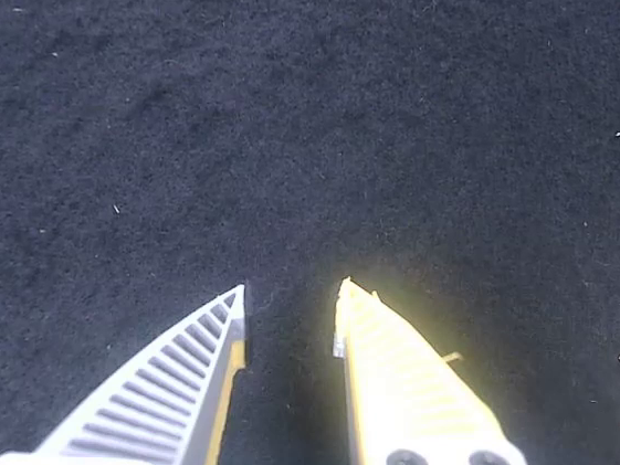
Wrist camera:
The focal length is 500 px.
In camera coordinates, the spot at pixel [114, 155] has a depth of 0.157 metres.
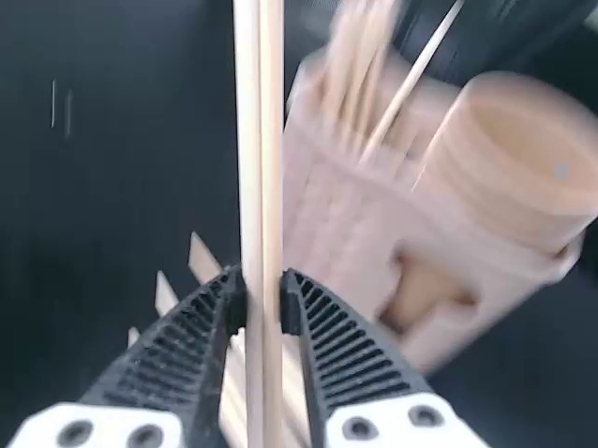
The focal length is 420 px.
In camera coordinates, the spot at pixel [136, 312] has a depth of 0.265 metres.
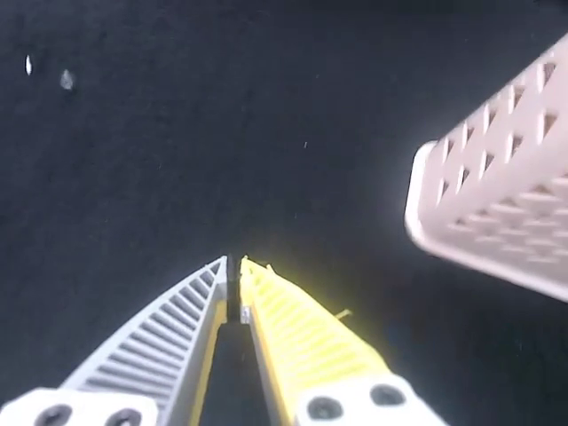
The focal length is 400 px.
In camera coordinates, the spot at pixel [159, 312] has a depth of 0.103 metres.
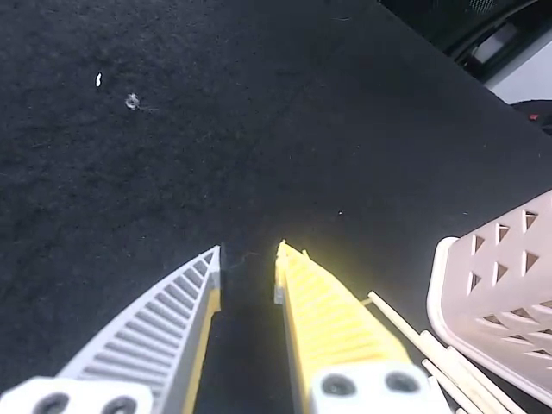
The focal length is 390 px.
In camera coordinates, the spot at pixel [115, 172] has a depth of 0.186 metres.
